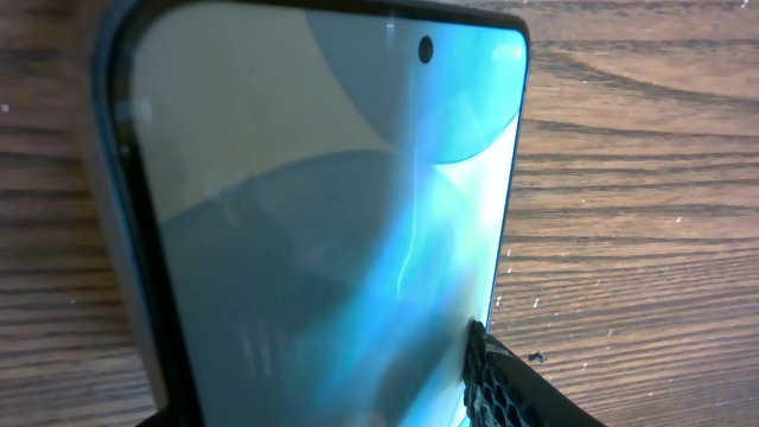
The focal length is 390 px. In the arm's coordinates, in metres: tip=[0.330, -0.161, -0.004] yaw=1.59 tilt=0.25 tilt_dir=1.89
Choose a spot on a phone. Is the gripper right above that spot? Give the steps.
Phone: at (310, 119)
Going straight down, the gripper lands at: (376, 351)
Offset right in the picture ≈ -0.013 m
Offset up in the picture ≈ 0.056 m
Picture right, in the arm's axes = (cos(yaw), sin(yaw)) = (cos(1.59), sin(1.59)) = (-0.019, 1.000)
Picture up, in the arm's axes = (-sin(yaw), cos(yaw)) = (-1.000, -0.019)
Move = offset right × picture right + offset up × picture up = -0.013 × (-0.019, 1.000) + 0.056 × (-1.000, -0.019) = (-0.056, -0.014) m
New position = tip + move = (0.330, -0.161) + (-0.056, -0.014) = (0.274, -0.175) m
Length of the move = √((-0.056)² + (-0.014)²) = 0.058 m
Lined up (within 0.02 m)? 0.058 ≥ 0.02, so no
